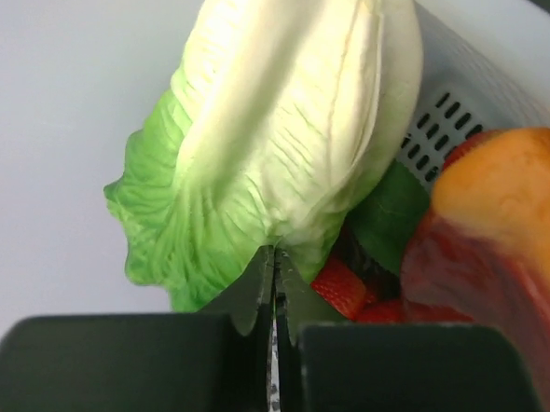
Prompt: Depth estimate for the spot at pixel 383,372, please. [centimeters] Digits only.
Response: 3.0

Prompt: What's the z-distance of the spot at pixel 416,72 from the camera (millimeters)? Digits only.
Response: 128

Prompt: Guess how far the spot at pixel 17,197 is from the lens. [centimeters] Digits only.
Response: 23.1

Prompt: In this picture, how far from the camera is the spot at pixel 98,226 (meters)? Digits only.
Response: 0.274

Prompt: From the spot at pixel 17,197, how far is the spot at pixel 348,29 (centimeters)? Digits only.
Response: 22.6

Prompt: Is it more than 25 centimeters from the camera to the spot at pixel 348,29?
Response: No.

